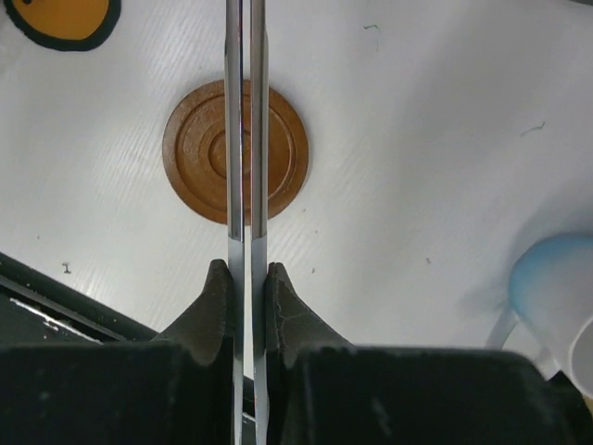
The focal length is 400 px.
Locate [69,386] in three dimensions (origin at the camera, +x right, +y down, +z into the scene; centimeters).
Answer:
(-1.8, 1.3, 3.0)

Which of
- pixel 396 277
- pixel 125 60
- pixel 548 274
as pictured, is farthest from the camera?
pixel 396 277

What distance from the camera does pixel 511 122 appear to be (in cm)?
29.7

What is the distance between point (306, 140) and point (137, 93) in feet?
0.424

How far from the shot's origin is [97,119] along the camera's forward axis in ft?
0.957

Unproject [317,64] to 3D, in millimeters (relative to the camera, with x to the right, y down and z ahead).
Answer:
(14, -110, 281)

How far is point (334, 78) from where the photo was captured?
11.20 inches

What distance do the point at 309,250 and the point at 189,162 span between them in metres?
0.119

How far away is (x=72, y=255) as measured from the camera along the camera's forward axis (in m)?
0.333

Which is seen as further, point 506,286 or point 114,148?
point 506,286

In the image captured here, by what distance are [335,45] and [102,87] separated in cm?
17.2

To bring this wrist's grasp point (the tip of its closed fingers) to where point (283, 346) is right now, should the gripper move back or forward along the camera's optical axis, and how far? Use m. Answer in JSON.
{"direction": "back", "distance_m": 0.075}

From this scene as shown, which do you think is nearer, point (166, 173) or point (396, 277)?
point (166, 173)

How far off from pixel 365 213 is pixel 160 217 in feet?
0.541

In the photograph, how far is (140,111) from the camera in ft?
0.953

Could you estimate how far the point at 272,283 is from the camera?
117mm

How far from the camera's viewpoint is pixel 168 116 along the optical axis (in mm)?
292

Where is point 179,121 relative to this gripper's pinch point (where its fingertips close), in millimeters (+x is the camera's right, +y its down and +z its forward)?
(-69, -90, 136)

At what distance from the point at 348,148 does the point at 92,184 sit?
0.673 ft

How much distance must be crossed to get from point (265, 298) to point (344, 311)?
25.7 cm

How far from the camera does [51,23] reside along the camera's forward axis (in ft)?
0.876

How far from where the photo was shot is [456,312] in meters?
0.353

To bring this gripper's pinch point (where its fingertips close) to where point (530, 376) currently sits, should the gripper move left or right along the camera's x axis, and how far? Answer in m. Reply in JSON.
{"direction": "right", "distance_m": 0.036}

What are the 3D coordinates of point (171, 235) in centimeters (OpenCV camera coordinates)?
(-10.4, 1.1, 32.7)

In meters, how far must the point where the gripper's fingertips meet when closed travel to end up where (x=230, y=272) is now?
0.022

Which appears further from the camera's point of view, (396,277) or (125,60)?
(396,277)

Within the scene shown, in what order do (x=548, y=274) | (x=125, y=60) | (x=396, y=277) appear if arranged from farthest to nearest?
(x=396, y=277) > (x=548, y=274) > (x=125, y=60)
